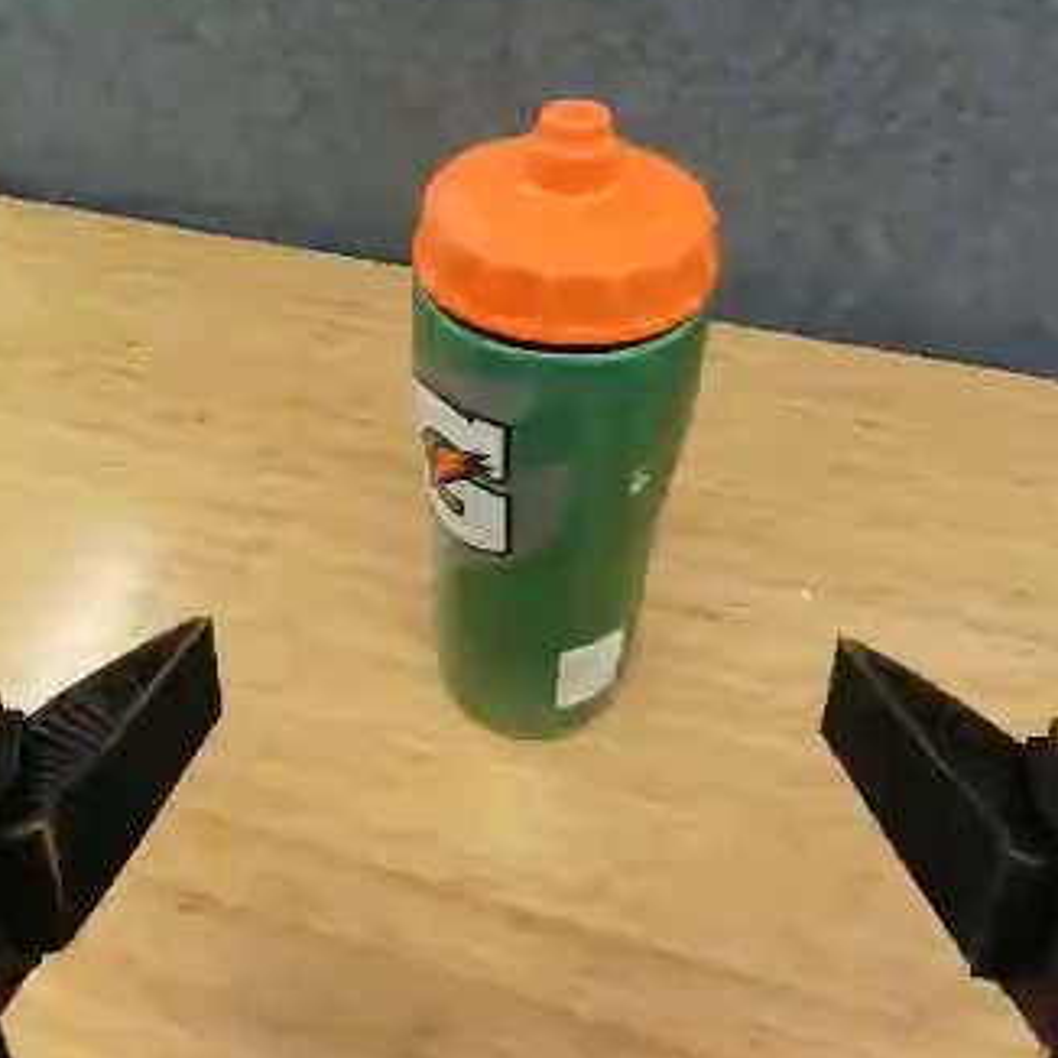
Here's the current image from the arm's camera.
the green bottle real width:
3 in
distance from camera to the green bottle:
6 in
